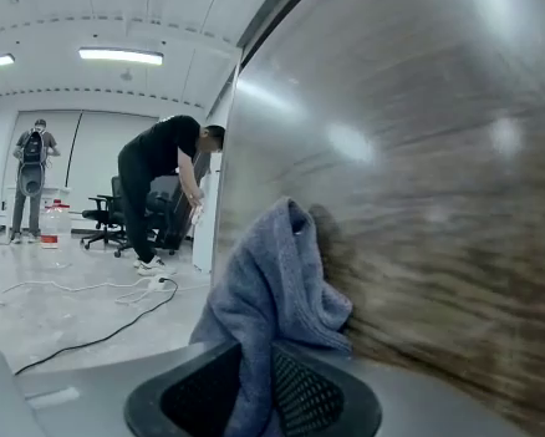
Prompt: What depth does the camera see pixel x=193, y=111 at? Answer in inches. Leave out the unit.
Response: 131

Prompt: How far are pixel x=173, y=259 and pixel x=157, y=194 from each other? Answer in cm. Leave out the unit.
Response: 76

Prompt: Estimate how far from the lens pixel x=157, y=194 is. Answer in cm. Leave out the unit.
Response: 187

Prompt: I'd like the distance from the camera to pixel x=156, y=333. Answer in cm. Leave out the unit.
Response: 53

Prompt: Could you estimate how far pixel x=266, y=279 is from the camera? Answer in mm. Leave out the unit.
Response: 102

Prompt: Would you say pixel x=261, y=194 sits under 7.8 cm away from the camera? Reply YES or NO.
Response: NO

